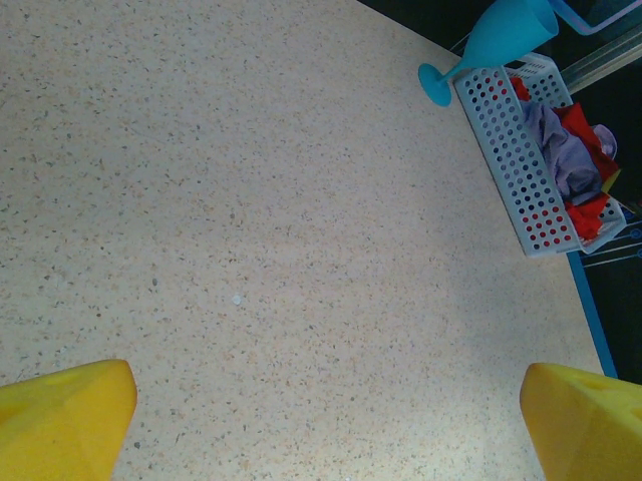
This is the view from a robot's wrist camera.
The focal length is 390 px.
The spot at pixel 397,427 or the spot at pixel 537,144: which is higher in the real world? The spot at pixel 537,144
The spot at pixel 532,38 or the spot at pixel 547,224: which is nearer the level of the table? The spot at pixel 547,224
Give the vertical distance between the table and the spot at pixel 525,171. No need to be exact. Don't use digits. Fifty millimetres
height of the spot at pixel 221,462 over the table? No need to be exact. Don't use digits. Zero millimetres
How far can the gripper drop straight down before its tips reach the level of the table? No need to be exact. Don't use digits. Two hundred nine millimetres
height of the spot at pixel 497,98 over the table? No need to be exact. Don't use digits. Fifty-six millimetres
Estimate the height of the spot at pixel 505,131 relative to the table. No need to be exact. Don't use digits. Forty-seven millimetres
